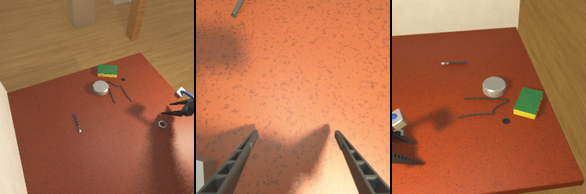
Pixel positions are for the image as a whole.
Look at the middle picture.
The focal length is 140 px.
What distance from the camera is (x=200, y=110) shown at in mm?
154

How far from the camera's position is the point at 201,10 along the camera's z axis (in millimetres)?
199

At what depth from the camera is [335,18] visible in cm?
19.5

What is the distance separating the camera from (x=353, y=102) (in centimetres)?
15.6

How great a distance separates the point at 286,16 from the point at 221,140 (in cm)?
17.3

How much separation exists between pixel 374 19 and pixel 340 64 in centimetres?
9.0

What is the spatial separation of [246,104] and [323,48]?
11.3 cm

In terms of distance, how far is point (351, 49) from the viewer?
0.179 meters

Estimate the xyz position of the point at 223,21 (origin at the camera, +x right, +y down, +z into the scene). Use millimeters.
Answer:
(-91, -100, 193)

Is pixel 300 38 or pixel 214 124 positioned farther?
pixel 300 38

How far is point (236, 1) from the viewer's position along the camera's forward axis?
0.672ft

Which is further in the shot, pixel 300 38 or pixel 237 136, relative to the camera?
pixel 300 38

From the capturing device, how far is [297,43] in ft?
0.596

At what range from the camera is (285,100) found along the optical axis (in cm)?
15.8

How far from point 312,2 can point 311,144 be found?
192mm

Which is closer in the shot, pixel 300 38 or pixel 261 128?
pixel 261 128

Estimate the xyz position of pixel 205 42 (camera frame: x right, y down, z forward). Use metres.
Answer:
(-0.108, -0.068, 0.182)
